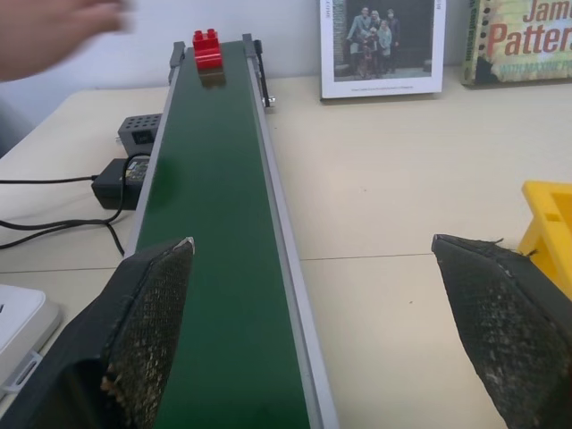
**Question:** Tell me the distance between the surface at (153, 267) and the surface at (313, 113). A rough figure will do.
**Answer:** That's roughly 0.44 m.

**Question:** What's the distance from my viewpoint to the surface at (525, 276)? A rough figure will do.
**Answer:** It's roughly 0.07 m from the lens.

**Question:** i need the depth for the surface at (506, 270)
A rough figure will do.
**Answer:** Roughly 0.07 m.

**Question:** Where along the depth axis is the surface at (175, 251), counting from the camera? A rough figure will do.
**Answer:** 0.09 m.

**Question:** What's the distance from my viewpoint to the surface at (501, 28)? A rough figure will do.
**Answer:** The surface at (501, 28) sits about 0.46 m away.

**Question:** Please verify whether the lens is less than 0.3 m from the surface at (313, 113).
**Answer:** no

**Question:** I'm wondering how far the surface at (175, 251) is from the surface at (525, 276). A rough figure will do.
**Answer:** That's roughly 0.08 m.

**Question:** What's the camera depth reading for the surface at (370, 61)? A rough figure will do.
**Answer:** 0.47 m, roughly.

